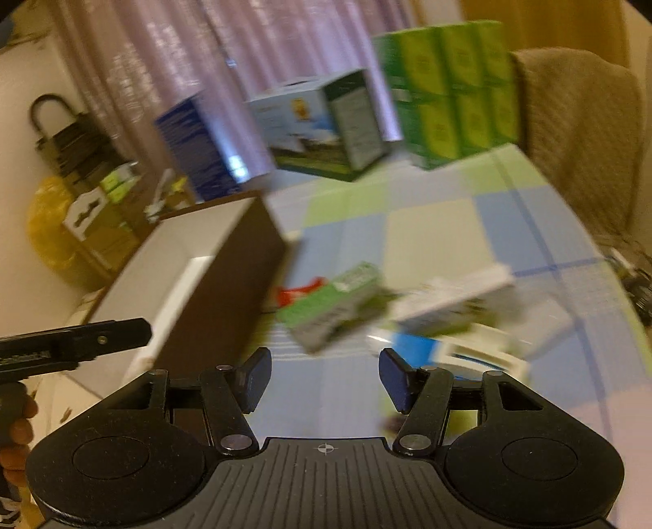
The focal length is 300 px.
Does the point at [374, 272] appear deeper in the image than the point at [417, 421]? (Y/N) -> Y
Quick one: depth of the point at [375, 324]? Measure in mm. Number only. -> 348
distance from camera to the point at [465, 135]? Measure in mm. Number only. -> 485
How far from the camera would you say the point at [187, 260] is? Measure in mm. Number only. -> 583
